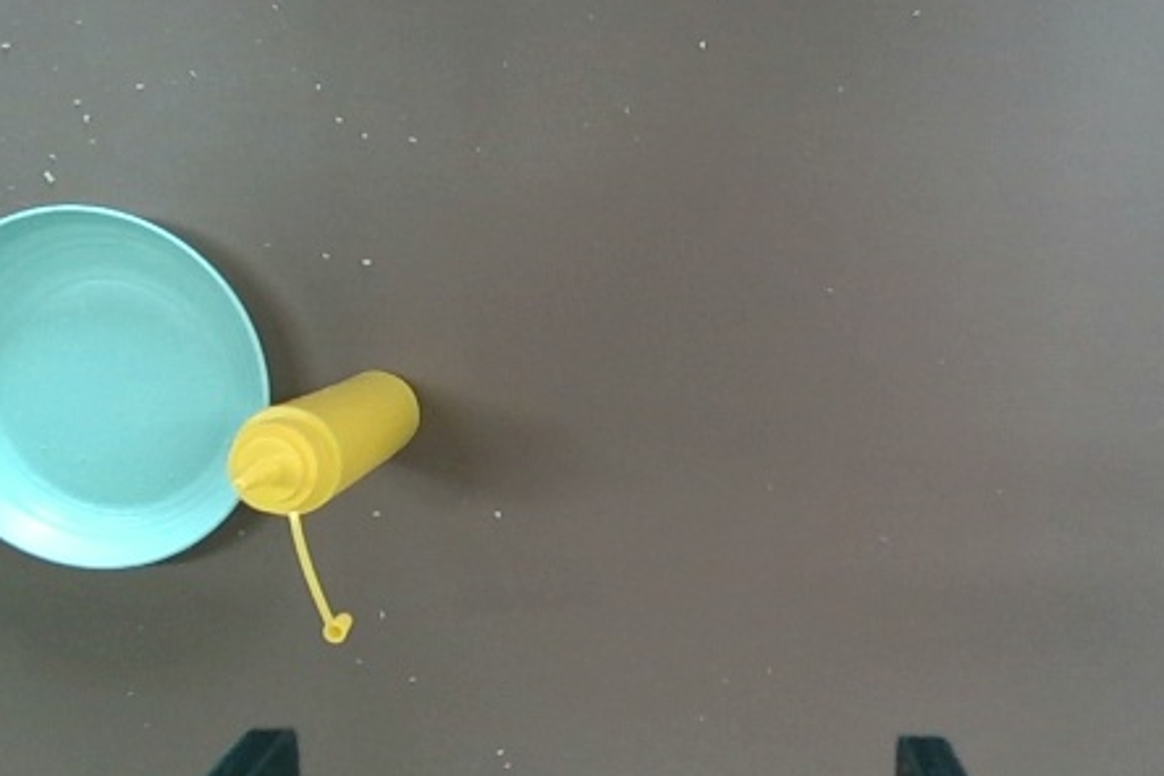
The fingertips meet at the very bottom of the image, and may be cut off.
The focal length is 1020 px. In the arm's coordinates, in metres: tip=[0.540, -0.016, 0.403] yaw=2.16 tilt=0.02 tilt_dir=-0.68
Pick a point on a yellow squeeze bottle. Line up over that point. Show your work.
Yellow squeeze bottle: pixel (305, 449)
Going straight down, the gripper lands at: (666, 408)
Gap right in the picture ≈ -0.148 m
Gap up in the picture ≈ 0.004 m
Picture right, in the arm's axes = (cos(yaw), sin(yaw)) = (cos(2.16), sin(2.16)) = (-0.556, 0.831)
Picture up, in the arm's axes = (-sin(yaw), cos(yaw)) = (-0.831, -0.556)
Move = gap right × picture right + gap up × picture up = -0.148 × (-0.556, 0.831) + 0.004 × (-0.831, -0.556) = (0.079, -0.125) m
New position = tip + move = (0.540, -0.016) + (0.079, -0.125) = (0.619, -0.141) m
Length of the move = √(0.079² + (-0.125)²) = 0.148 m
Lined up to begin with (within 0.02 m)? 0.148 ≥ 0.02, so no
